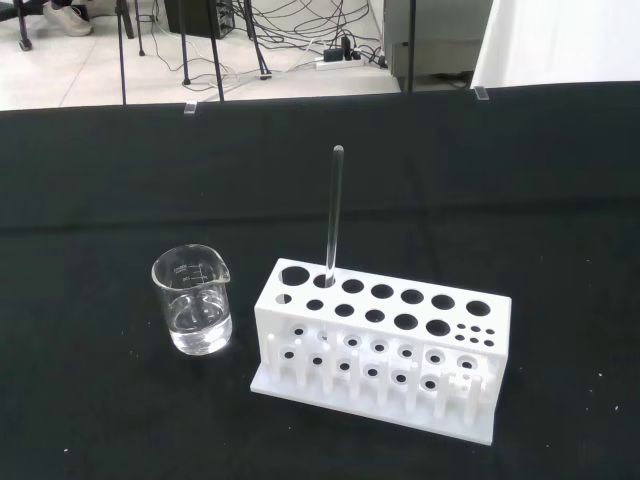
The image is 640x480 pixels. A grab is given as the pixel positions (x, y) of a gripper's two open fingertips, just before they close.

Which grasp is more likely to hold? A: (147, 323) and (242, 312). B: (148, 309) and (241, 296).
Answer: B

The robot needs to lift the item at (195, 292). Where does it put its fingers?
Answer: [[147, 299], [237, 277]]

